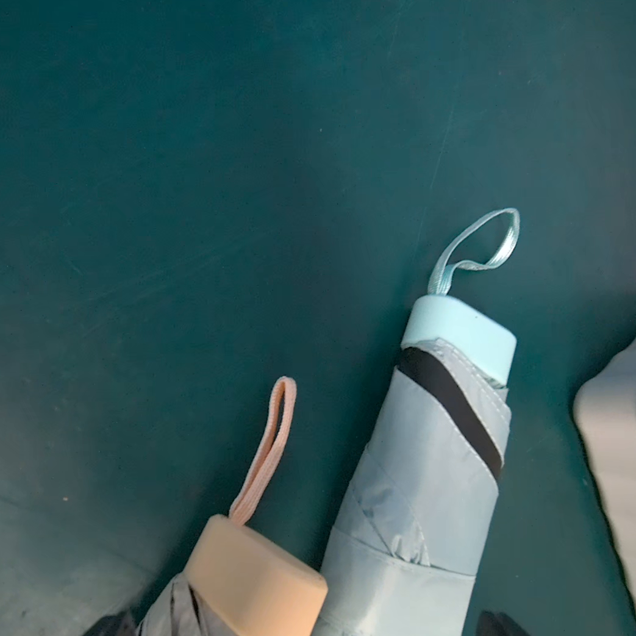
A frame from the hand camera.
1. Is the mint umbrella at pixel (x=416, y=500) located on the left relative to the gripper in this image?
no
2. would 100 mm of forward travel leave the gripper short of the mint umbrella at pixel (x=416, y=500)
no
